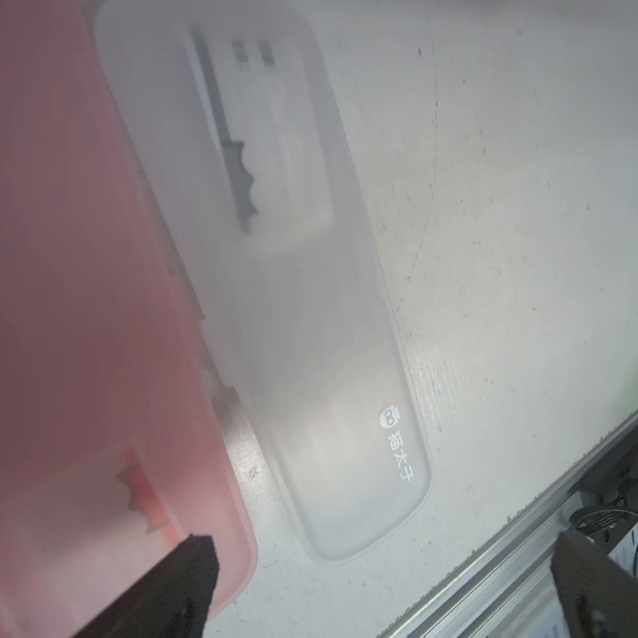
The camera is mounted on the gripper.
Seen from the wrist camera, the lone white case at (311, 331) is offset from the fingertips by 1in left.
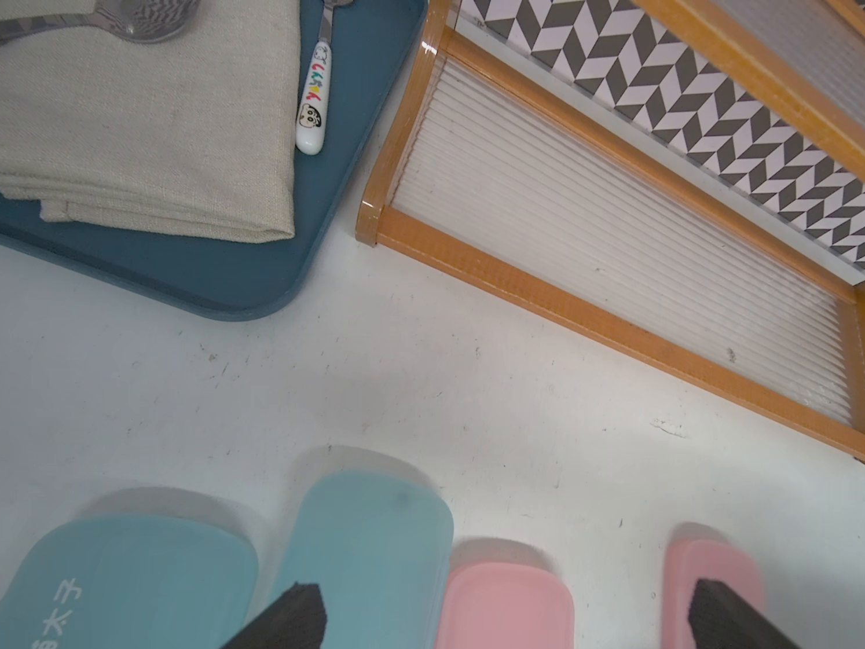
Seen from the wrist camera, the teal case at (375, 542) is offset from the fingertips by 2in left.
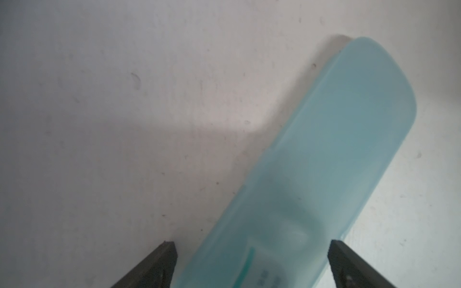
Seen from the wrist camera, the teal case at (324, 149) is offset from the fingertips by 2in right.
